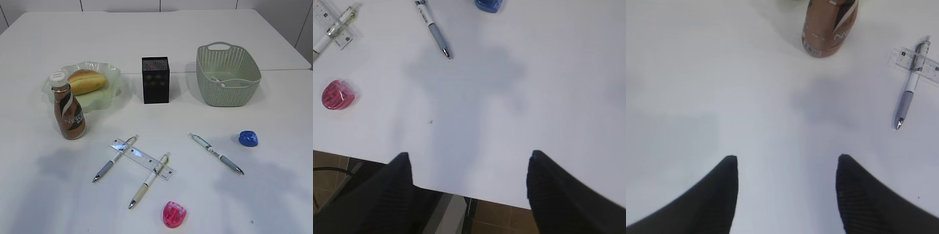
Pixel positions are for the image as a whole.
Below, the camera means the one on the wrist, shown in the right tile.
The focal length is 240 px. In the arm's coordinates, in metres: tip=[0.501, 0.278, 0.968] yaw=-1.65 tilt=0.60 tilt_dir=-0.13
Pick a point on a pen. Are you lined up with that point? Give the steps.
Pen: pixel (909, 87)
Spot straight below the gripper: (779, 168)
Offset right in the image ≈ 0.177 m
Offset up in the image ≈ 0.109 m
Image right, in the arm's axes = (cos(yaw), sin(yaw)) = (cos(-1.65), sin(-1.65)) = (-0.079, -0.997)
Image up, in the arm's axes = (-sin(yaw), cos(yaw)) = (0.997, -0.079)
Move = offset right × image right + offset up × image up = 0.177 × (-0.079, -0.997) + 0.109 × (0.997, -0.079) = (0.095, -0.185) m
Target = tip + move = (0.501, 0.278) + (0.095, -0.185) = (0.596, 0.093) m
Length of the move = √(0.095² + (-0.185)²) = 0.208 m
Lined up (within 0.02 m)? 0.208 ≥ 0.02, so no
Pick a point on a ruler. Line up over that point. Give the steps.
Ruler: pixel (931, 68)
Spot straight below the gripper: (779, 168)
Offset right in the image ≈ 0.215 m
Offset up in the image ≈ 0.142 m
Image right, in the arm's axes = (cos(yaw), sin(yaw)) = (cos(-1.65), sin(-1.65)) = (-0.079, -0.997)
Image up, in the arm's axes = (-sin(yaw), cos(yaw)) = (0.997, -0.079)
Move = offset right × image right + offset up × image up = 0.215 × (-0.079, -0.997) + 0.142 × (0.997, -0.079) = (0.125, -0.226) m
Target = tip + move = (0.501, 0.278) + (0.125, -0.226) = (0.626, 0.052) m
Length of the move = √(0.125² + (-0.226)²) = 0.258 m
Lined up before moving (within 0.02 m)? 0.258 ≥ 0.02, so no
